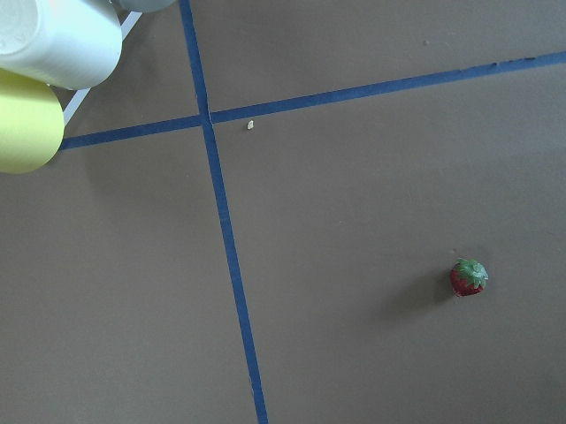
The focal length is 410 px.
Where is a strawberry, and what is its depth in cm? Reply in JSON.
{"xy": [469, 274], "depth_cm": 35.9}
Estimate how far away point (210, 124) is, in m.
0.373
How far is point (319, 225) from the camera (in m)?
0.383
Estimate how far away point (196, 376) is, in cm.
39.8
